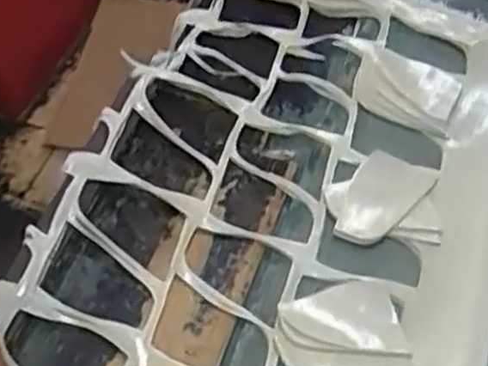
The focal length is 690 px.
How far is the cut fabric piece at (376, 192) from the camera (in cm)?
60.4
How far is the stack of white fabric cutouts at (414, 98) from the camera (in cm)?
68.8
